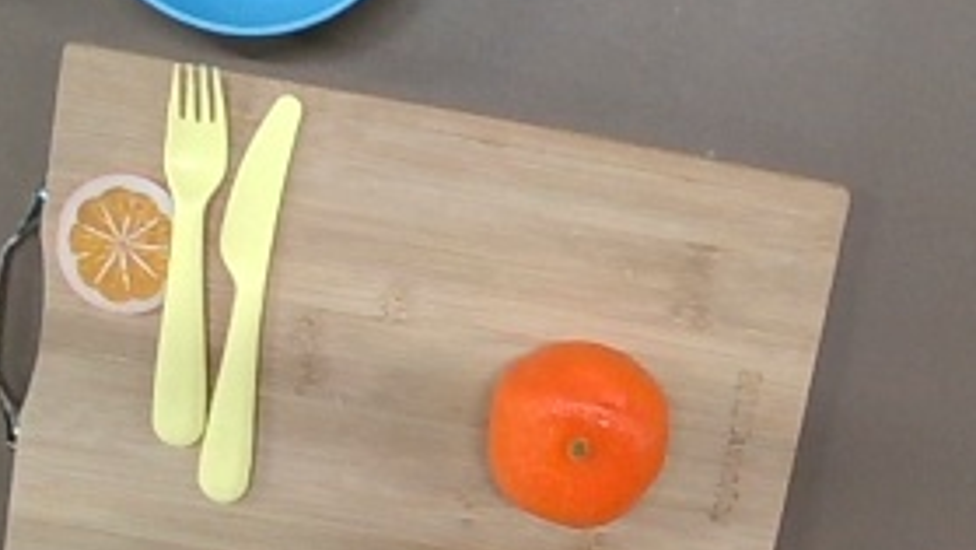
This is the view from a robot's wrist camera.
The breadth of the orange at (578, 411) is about 0.069 meters.
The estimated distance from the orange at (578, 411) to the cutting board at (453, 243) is 0.097 meters.
